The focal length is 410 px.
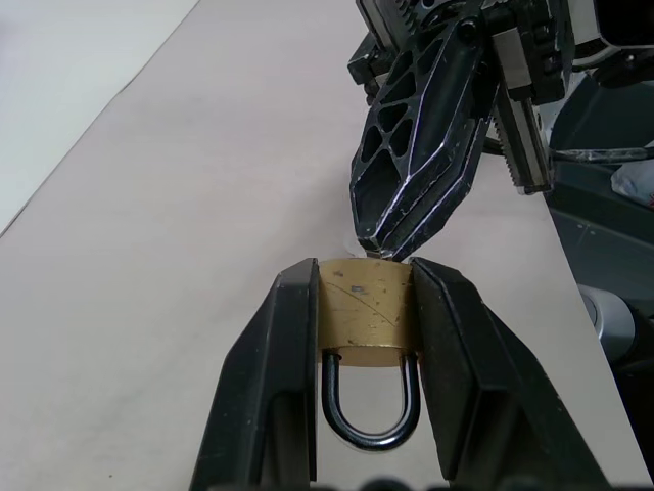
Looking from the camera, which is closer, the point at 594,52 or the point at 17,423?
the point at 594,52

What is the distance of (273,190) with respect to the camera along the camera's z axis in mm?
302

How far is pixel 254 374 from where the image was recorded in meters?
0.06

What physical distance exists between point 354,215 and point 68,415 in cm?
18.0

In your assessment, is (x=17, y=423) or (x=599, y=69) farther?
(x=17, y=423)

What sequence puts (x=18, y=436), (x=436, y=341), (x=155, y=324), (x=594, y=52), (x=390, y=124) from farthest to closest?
1. (x=155, y=324)
2. (x=18, y=436)
3. (x=594, y=52)
4. (x=390, y=124)
5. (x=436, y=341)

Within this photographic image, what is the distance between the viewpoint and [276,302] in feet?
0.25

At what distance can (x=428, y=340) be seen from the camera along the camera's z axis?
8.2cm

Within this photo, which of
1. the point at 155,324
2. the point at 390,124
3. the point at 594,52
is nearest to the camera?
the point at 390,124

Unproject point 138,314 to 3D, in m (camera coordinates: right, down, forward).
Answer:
(-0.107, 0.038, 0.226)

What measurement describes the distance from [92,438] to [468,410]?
0.618 ft

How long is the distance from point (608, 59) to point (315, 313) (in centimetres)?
13.7

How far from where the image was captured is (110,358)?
20.8 cm

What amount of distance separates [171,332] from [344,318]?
166 millimetres

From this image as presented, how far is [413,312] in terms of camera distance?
8.9cm

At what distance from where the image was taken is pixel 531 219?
0.30 m

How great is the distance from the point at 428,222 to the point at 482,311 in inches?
1.32

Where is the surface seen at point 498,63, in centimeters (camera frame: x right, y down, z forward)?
(4.8, -5.2, 11.3)

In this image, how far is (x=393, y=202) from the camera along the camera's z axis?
3.71 inches

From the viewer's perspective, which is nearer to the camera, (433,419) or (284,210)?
(433,419)

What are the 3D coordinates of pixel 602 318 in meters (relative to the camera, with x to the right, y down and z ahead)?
(0.240, 0.062, 0.348)

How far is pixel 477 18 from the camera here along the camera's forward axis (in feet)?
0.35

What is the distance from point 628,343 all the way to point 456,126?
0.37 metres
